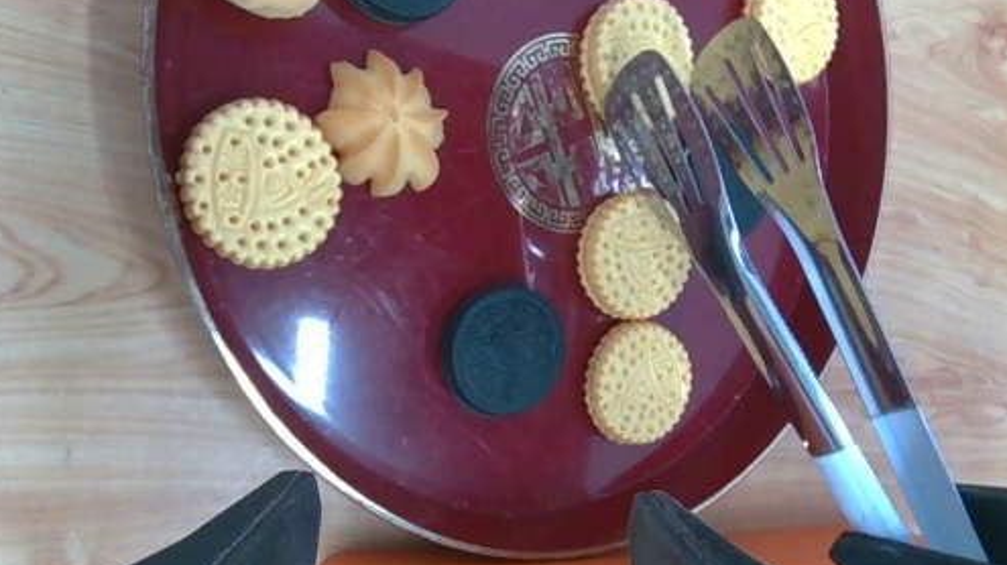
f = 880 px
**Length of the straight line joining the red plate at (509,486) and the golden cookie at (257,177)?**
144 millimetres

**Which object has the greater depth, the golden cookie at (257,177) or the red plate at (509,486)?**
the red plate

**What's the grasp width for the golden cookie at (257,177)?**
47 millimetres

